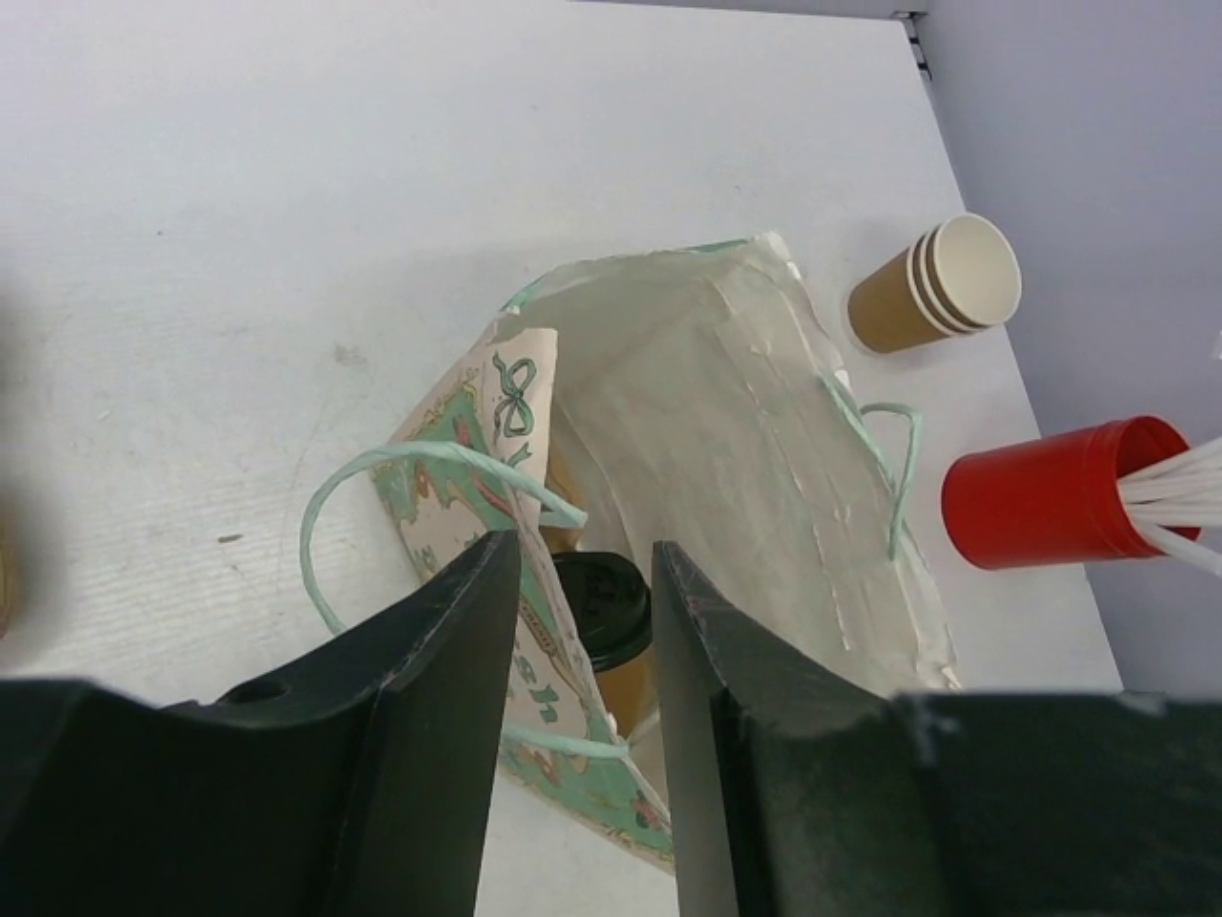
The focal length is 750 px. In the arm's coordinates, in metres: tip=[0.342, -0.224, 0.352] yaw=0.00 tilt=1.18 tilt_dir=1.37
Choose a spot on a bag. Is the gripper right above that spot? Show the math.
Bag: pixel (680, 377)
Where the gripper would land: (361, 619)
Offset right in the image ~ 0.113 m
Offset up in the image ~ 0.109 m
Image right, in the arm's axes = (cos(yaw), sin(yaw)) = (cos(0.00), sin(0.00)) = (1.000, 0.000)
Image up, in the arm's axes = (-sin(yaw), cos(yaw)) = (0.000, 1.000)
Move = offset right * image right + offset up * image up = 0.113 * (1.000, 0.000) + 0.109 * (0.000, 1.000) = (0.113, 0.109) m
Goal = tip + move = (0.342, -0.224) + (0.113, 0.109) = (0.455, -0.115) m
Length of the move = sqrt(0.113**2 + 0.109**2) = 0.157 m
Lined up (within 0.02 m)? 0.157 >= 0.02, so no
